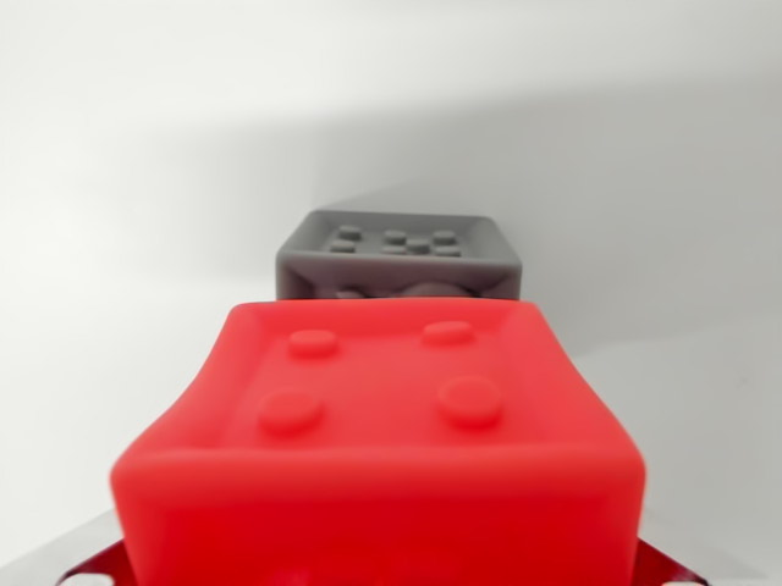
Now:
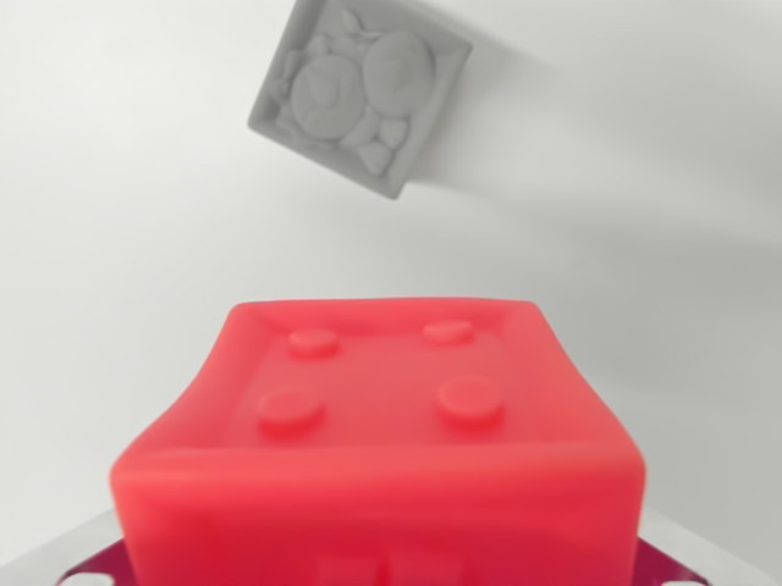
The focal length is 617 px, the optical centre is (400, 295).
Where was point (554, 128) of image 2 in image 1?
[642, 244]
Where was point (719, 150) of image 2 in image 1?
out of view
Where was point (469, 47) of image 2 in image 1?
[519, 270]
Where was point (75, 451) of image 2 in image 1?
out of view
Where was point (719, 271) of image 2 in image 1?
out of view
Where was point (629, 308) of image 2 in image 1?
out of view
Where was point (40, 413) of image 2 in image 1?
out of view
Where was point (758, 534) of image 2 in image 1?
out of view
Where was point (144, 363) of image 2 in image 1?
out of view
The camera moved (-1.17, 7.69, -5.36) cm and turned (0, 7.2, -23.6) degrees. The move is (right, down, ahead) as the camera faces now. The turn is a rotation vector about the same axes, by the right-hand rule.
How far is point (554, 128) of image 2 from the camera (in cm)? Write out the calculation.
In image 1: (642, 244)
Lens distortion: small
With the camera's turn undone = (642, 244) rotated by (0, -7.2, 23.6) degrees = (558, 328)
Disparity in y = 328 - 128 = 200 px
Pixels from centre = 328 - 295 = 33 px
Depth = (focal length * move down - pixels from centre * move ahead) / disparity = (617 * 7.69 - 33 * (-5.36)) / 200 = (4744.73 - (-176.88)) / 200 = 4921.61 / 200 = 24.6 cm
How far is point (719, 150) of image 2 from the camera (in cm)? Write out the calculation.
In image 1: out of view, so can't triangulate
Depth by eye ~ 25.1 cm
